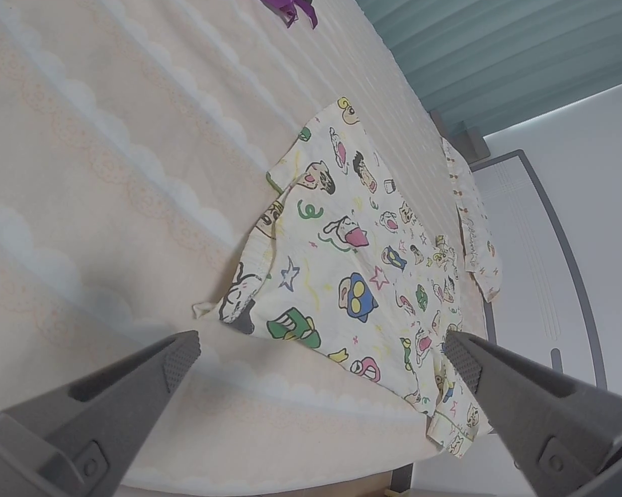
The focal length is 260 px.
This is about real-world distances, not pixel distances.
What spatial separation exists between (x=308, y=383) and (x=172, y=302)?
121mm

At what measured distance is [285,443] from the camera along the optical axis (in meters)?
0.168

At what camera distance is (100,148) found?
11.2 cm

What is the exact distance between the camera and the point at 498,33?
0.946m

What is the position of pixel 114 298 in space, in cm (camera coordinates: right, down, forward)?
(-9.5, 2.7, 11.0)

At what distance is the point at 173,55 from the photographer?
0.509 ft

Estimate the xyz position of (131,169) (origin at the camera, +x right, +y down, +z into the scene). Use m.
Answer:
(-0.102, -0.042, 0.126)

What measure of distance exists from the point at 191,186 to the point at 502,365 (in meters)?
0.177

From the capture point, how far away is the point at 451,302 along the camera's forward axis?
21.11 inches

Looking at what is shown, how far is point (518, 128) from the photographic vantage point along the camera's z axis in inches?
54.07

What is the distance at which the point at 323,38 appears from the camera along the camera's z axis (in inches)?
15.47

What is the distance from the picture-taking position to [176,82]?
0.513 feet

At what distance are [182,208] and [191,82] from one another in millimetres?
107

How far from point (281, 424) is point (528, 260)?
136.5cm

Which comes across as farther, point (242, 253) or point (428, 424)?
point (428, 424)

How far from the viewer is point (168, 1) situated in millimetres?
151

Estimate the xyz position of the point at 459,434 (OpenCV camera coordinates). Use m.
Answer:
(0.248, 0.329, 0.363)

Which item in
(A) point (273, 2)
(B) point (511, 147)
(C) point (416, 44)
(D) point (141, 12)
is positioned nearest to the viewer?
(D) point (141, 12)

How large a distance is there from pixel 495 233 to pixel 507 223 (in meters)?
0.092

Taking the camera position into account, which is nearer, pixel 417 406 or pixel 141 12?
pixel 141 12

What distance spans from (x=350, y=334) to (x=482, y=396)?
0.500ft

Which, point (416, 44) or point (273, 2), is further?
point (416, 44)

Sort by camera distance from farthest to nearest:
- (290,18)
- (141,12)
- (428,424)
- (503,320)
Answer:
(503,320) → (428,424) → (290,18) → (141,12)
